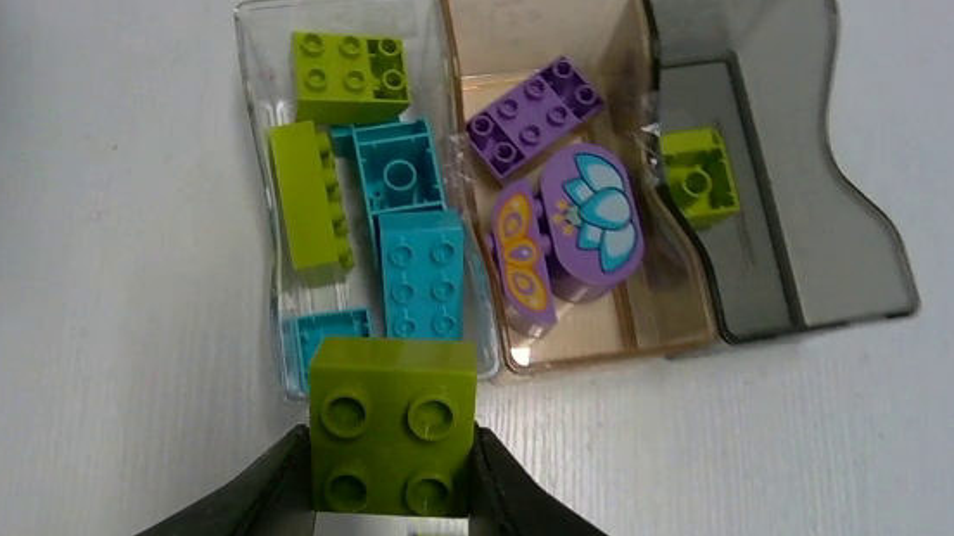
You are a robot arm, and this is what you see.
> Measure the width of the lime-green lego from the image.
Options: 4.7 cm | 7.2 cm | 11.0 cm | 3.0 cm
3.0 cm
> Guess how far the grey tray at 813,220 is from the lens.
Options: 30.2 cm | 17.9 cm | 10.7 cm
30.2 cm
> what is distance of the amber tray at 629,30 to the camera
Options: 52.9 cm | 28.1 cm
28.1 cm
> Depth estimate for the lime-green lego, please.
Options: 12.5 cm | 2.6 cm | 5.7 cm
12.5 cm
